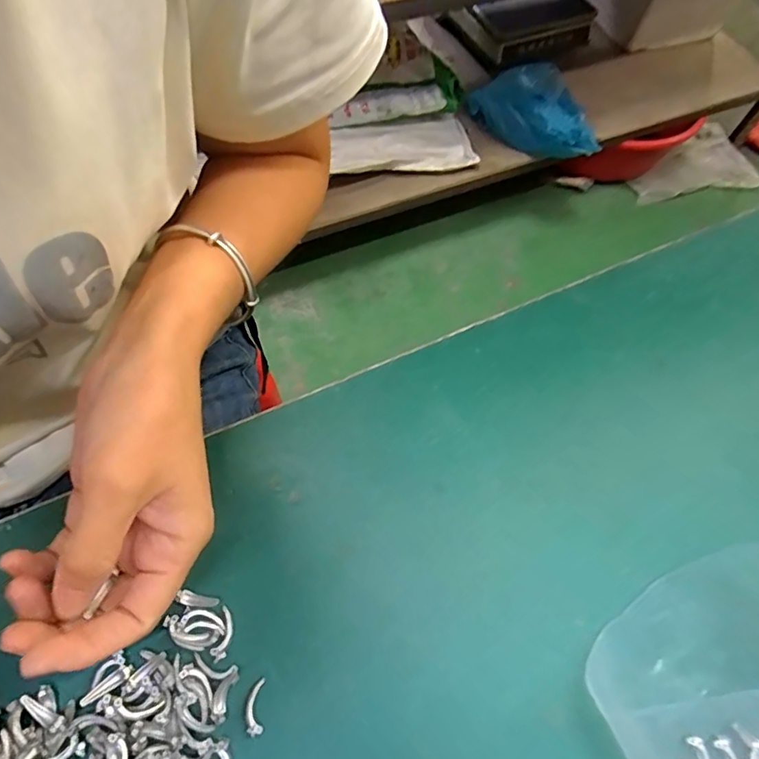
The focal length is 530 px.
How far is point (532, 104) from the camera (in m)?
1.069
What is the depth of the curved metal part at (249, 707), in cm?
21.6
